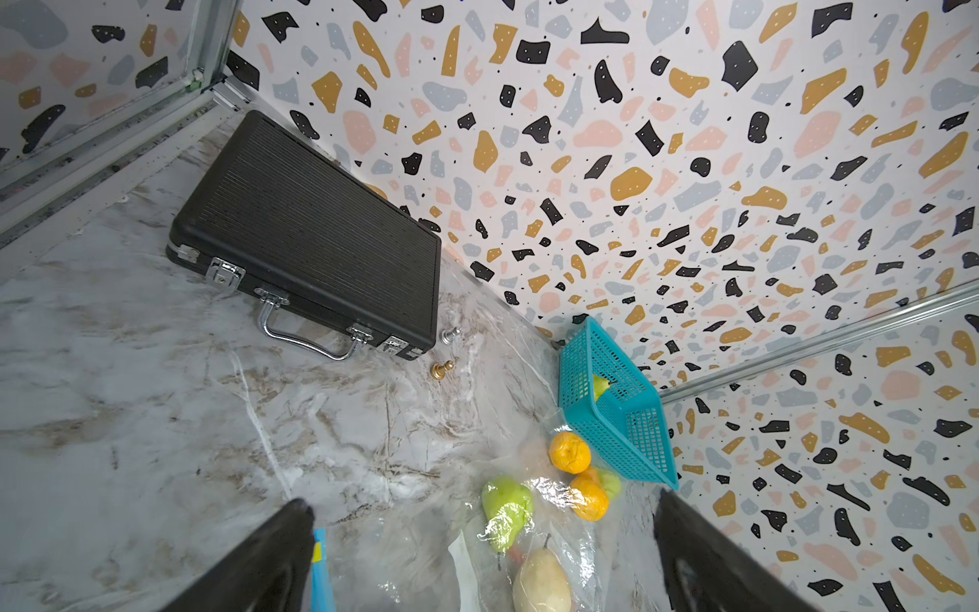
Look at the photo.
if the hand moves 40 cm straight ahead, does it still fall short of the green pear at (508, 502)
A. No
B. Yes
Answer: A
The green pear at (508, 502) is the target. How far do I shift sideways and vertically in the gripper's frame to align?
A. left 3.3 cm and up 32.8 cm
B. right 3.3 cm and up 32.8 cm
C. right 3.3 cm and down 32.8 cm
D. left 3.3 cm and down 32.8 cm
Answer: C
